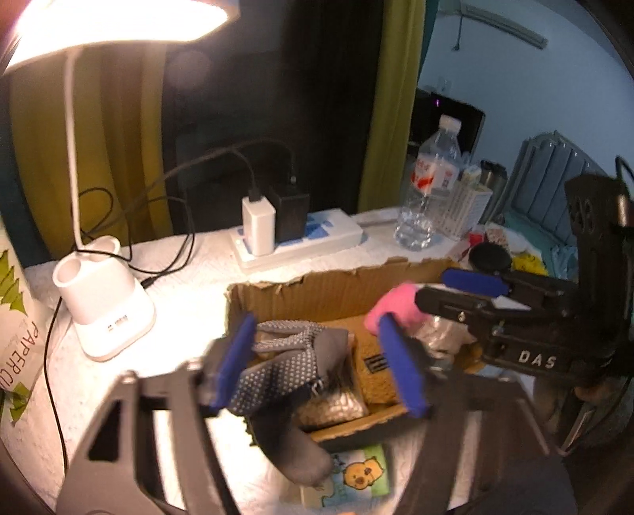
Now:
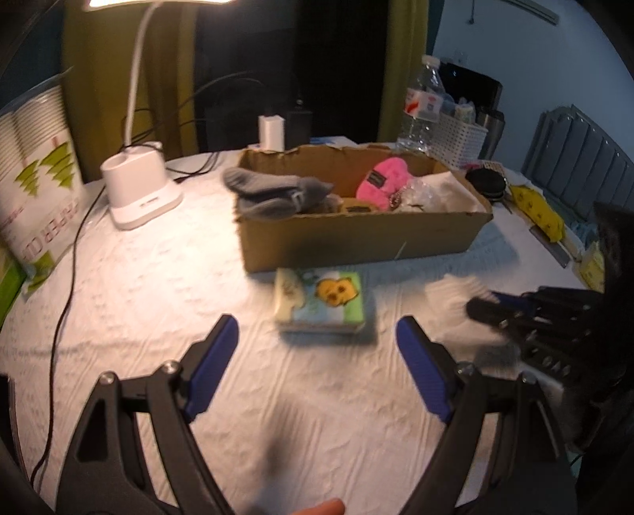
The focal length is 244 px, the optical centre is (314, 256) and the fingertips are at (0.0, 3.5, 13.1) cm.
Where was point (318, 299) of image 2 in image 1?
[346, 486]
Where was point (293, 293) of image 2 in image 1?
[321, 485]
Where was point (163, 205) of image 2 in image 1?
[136, 333]
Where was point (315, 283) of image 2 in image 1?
[342, 471]
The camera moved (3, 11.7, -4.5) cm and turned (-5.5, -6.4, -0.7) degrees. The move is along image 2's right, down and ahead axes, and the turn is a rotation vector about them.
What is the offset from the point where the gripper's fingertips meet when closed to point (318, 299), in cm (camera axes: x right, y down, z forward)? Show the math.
Match in image 1: (346, 486)
Lens distortion: too large to triangulate
Estimated depth ≈ 16.6 cm
Right of the camera = (x − centre x) × depth / focal length = (318 − 314) × 16.6 / 244 = 0.3 cm
Down from the camera = (y − centre y) × depth / focal length = (299 − 256) × 16.6 / 244 = 2.9 cm
From the fingertips = (right, down, depth) − fingertips = (0.3, 2.9, 16.6) − (0.0, 3.5, 13.1) = (0.3, -0.6, 3.5) cm
Between the fingers? no
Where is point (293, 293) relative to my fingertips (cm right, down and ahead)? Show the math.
Match in image 1: (321, 485)
Lens distortion: too large to triangulate
Estimated depth ≈ 16.7 cm
Right of the camera = (x − centre x) × depth / focal length = (293 − 314) × 16.7 / 244 = -1.4 cm
Down from the camera = (y − centre y) × depth / focal length = (293 − 256) × 16.7 / 244 = 2.5 cm
From the fingertips = (right, down, depth) − fingertips = (-1.4, 2.5, 16.7) − (0.0, 3.5, 13.1) = (-1.4, -1.0, 3.6) cm
Between the fingers? no
